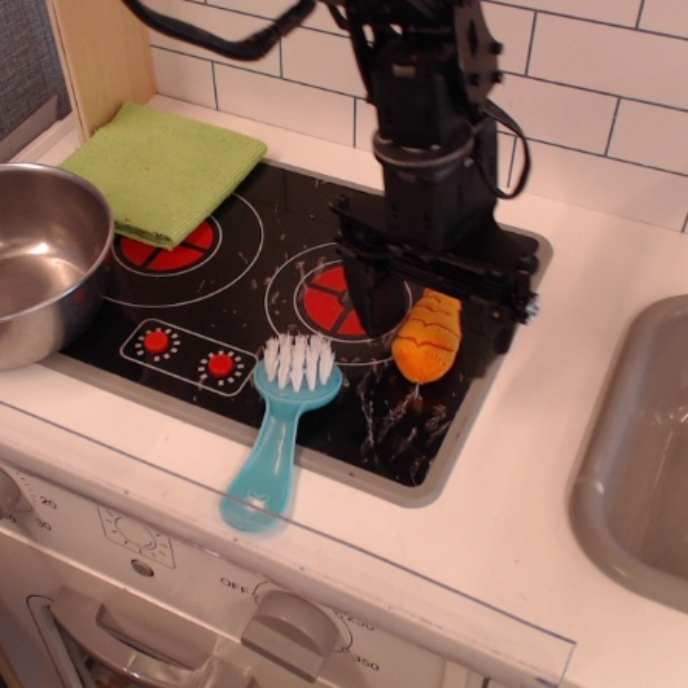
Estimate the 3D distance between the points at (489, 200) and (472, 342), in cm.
6.2
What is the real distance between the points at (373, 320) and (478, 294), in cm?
7.1
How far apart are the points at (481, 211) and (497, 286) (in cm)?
3.8
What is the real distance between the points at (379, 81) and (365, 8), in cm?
4.3
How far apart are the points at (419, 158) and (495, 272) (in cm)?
6.2
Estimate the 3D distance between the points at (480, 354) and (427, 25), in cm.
14.5
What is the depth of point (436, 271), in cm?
40.7
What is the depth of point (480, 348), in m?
0.40
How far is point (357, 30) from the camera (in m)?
0.35
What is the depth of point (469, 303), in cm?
38.8
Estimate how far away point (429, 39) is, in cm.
36.1
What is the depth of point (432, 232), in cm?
38.4
